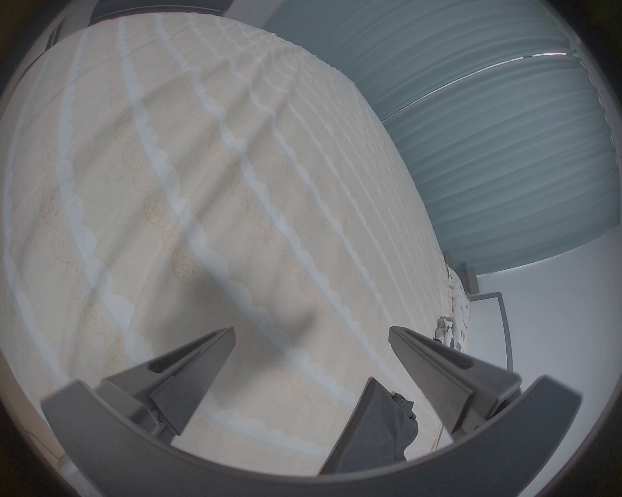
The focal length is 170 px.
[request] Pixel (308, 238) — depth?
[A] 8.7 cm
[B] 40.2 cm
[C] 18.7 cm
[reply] C
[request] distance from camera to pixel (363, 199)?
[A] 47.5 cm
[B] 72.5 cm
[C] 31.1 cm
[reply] C
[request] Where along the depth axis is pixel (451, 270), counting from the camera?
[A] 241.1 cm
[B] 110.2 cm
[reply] B
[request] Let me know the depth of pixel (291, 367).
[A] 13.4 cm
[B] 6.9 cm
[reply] A
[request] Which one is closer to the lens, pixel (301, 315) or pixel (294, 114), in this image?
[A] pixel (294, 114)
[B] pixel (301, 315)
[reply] B
